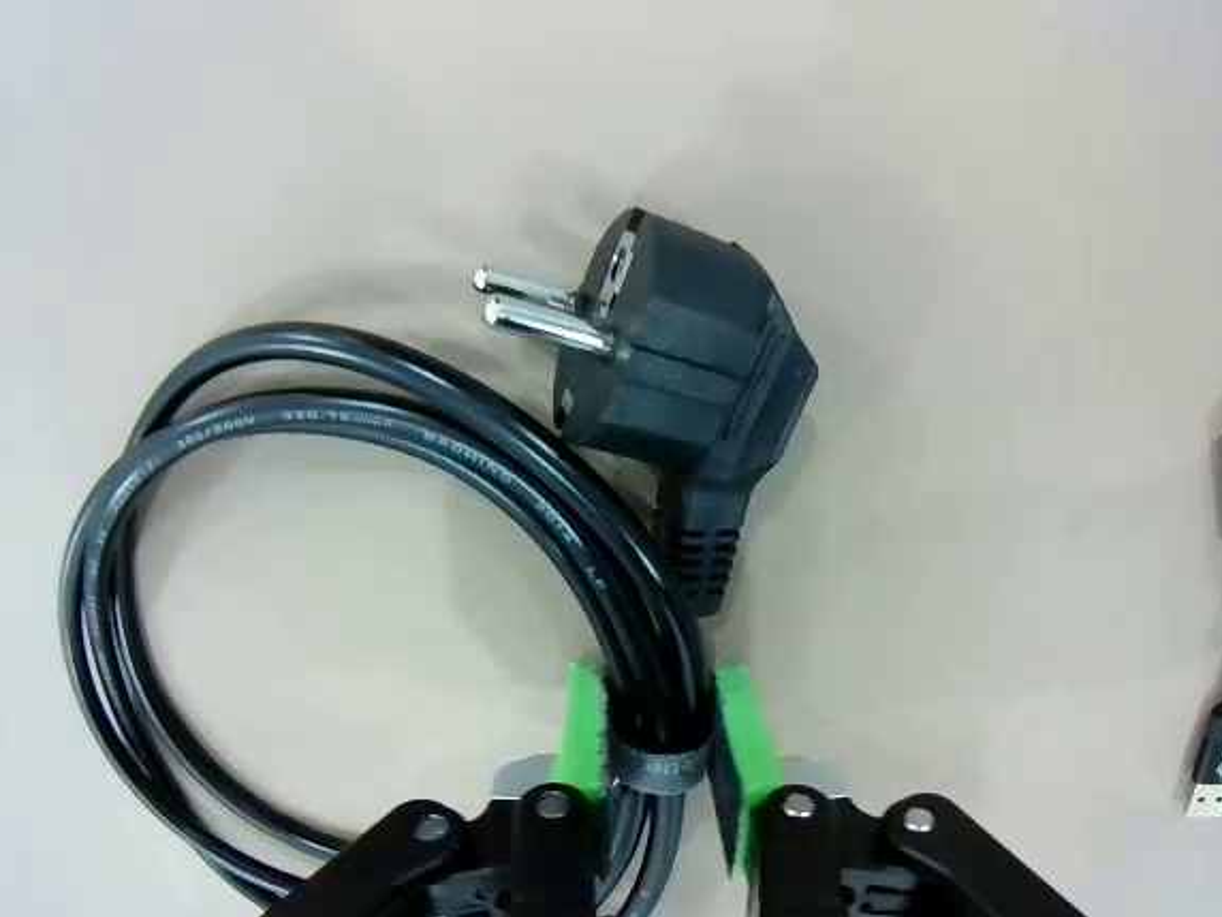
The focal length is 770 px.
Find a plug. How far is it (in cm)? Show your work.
Location: (686, 372)
Endpoints: (588, 448), (789, 314)
Apparent size = sqrt((789 - 588)**2 + (448 - 314)**2) = 242 px
Actual size ~ 3.6 cm
Distance from the camera = focal length * actual size / apparent size = 770 * 3.6 / 242 = 11.5 cm
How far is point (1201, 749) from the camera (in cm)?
15.7
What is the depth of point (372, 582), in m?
0.154
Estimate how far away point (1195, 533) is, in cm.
14.2
